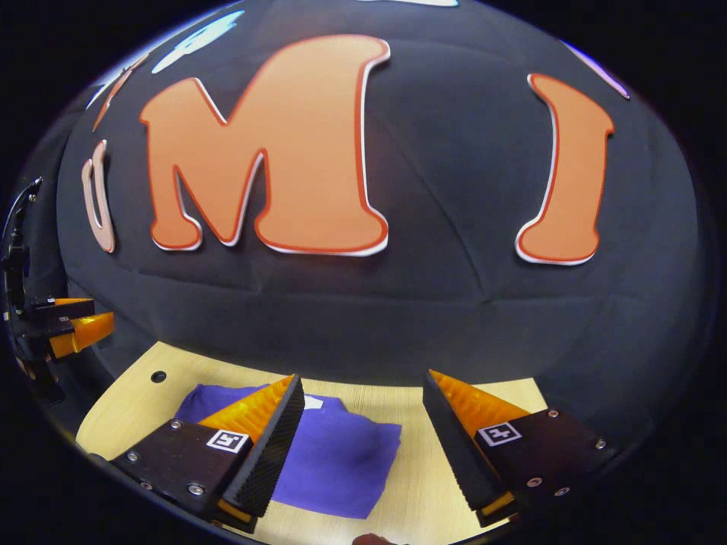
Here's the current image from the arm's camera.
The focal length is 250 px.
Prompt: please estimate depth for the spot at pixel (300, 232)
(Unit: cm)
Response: Maybe 21.1 cm.

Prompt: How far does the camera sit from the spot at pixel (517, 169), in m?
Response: About 0.156 m from the camera.

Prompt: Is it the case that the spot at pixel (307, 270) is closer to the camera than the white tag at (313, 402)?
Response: yes

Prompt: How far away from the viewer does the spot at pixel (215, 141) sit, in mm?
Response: 156 mm from the camera.

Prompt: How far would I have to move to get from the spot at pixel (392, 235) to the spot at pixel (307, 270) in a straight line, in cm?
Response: Just about 9.4 cm.

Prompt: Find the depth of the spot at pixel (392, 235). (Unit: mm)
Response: Roughly 207 mm from the viewpoint.

